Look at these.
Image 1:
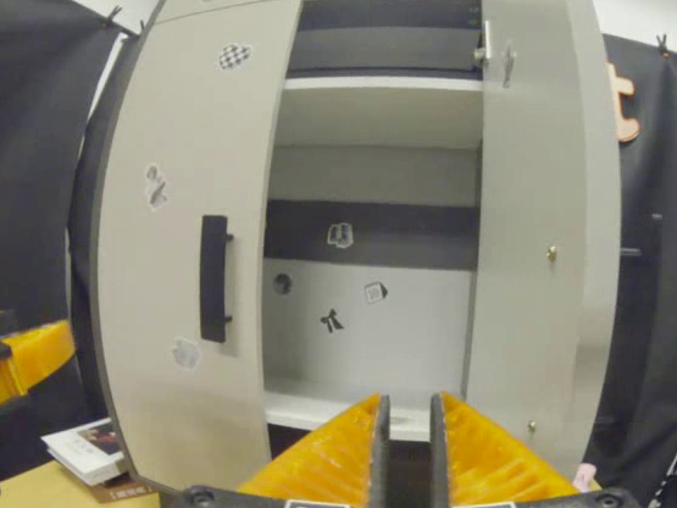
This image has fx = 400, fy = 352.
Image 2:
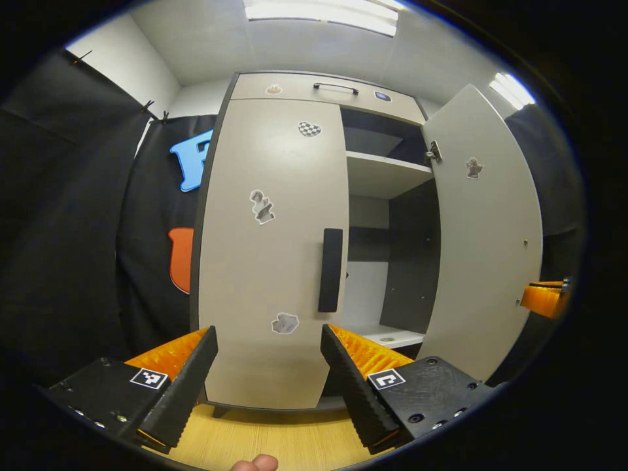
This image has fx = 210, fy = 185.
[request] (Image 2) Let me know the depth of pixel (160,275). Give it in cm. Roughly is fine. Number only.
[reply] 56
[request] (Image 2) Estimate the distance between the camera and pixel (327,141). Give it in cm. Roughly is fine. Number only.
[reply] 34
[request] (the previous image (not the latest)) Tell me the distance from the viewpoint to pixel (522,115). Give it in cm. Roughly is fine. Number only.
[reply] 15
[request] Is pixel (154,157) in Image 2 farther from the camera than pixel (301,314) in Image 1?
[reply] Yes
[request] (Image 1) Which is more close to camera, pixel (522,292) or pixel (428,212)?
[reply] pixel (522,292)
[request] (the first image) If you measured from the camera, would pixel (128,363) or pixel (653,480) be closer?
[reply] pixel (128,363)
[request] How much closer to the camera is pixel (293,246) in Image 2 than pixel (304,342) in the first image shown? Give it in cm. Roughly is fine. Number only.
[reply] 15
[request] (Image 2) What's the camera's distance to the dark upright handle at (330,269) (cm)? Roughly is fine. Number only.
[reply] 28
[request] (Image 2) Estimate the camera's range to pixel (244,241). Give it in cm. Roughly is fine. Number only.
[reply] 29
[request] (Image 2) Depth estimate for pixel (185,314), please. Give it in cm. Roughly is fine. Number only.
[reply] 56
